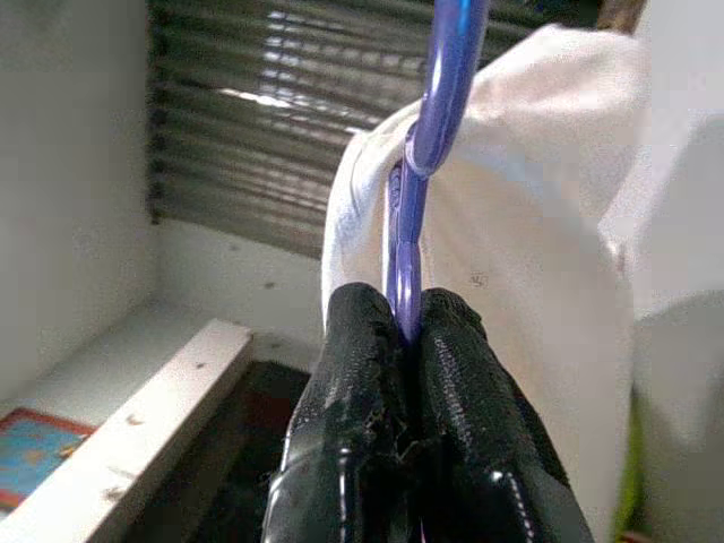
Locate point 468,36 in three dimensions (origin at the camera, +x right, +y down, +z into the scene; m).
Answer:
(0.014, -0.031, 0.062)

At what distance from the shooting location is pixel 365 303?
8.0 cm

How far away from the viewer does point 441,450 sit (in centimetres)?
6.0

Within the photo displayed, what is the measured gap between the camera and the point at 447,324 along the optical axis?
0.255 ft

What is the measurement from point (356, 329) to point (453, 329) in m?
0.02

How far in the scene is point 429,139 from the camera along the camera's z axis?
0.240ft

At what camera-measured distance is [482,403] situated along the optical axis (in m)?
0.06

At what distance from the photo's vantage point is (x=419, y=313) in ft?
0.28

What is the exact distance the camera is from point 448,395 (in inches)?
2.54

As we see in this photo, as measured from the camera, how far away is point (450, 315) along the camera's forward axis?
0.08 m

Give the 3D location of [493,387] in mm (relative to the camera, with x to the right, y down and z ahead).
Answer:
(18, 17, 64)

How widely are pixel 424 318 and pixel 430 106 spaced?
0.119 feet

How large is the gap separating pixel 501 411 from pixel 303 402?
0.03 meters

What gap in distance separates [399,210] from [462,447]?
0.05 meters

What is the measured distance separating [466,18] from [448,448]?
57 mm

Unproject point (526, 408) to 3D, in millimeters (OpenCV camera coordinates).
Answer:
(23, 20, 64)

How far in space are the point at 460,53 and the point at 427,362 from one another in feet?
0.15

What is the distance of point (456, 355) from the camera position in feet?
0.23
